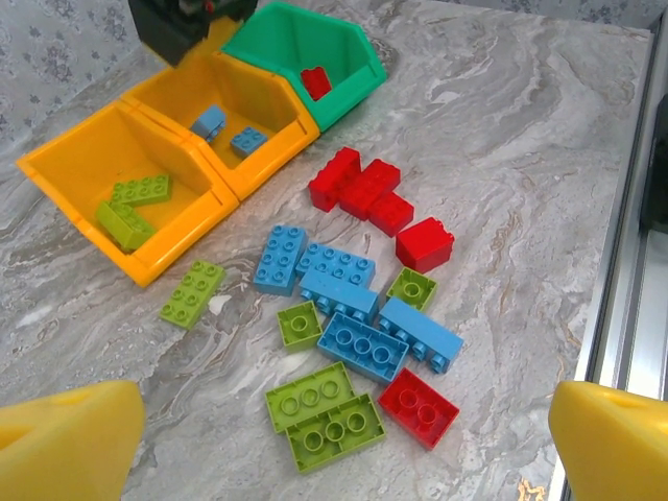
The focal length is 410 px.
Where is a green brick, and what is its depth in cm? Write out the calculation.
Location: (326, 388)
Edges: (270, 413), (348, 380)
Size in the image = √((348 - 270)² + (413 - 380)²) = 85 px
Actual size ≈ 6.4 cm
Distance from the camera = focal length · actual size / size in the image = 410 · 6.4 / 85 = 30.9 cm
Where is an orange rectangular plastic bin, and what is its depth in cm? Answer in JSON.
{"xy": [115, 146], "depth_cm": 44.7}
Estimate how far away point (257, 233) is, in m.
0.41
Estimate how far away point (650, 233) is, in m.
0.37
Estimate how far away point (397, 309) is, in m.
0.32
